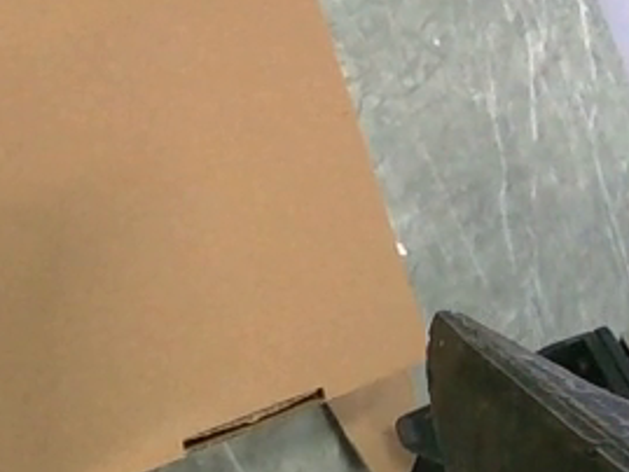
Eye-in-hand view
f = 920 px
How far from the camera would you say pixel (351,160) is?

32.8 centimetres.

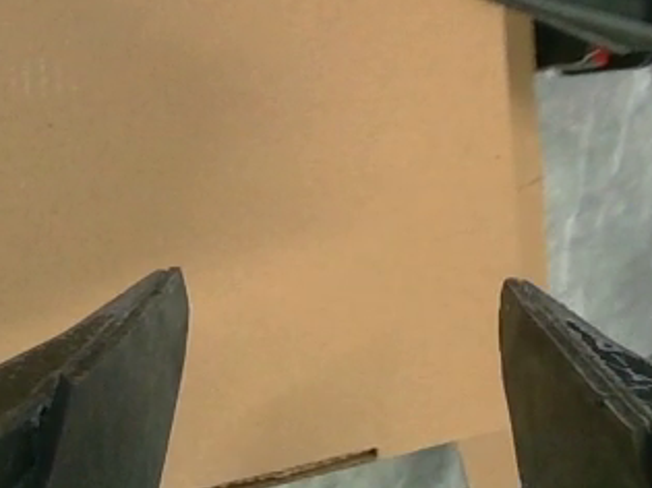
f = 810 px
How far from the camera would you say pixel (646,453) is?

8.3 centimetres.

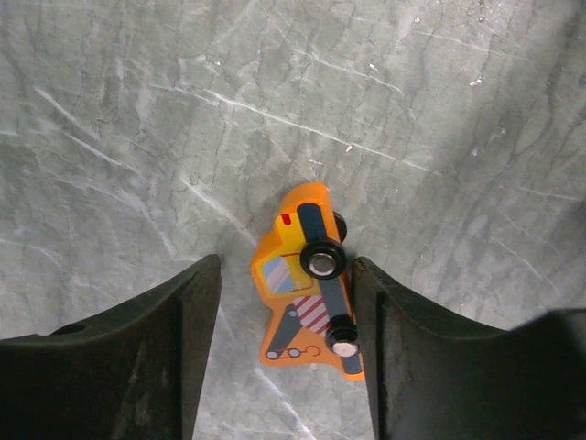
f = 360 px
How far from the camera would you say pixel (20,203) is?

14.0 centimetres.

